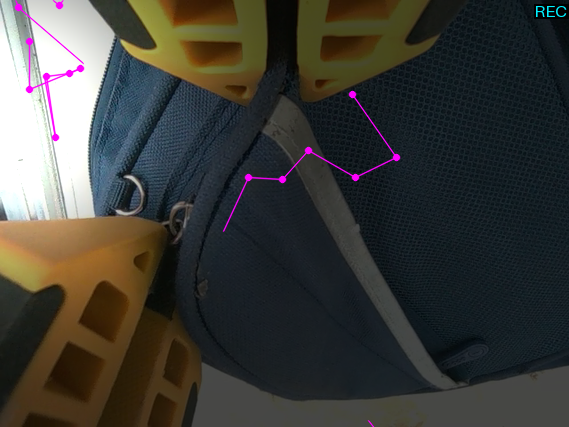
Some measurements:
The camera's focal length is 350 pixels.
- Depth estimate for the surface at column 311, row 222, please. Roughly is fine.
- 9 cm
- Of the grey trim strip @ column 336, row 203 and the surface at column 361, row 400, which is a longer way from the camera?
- The surface at column 361, row 400
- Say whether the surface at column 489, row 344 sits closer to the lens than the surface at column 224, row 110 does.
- No
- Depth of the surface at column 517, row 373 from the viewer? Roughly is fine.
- 20 cm
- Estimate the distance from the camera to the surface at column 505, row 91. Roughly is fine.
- 12 cm
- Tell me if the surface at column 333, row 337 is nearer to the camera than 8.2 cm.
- No
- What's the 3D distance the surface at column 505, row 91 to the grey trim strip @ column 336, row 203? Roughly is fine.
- 7 cm
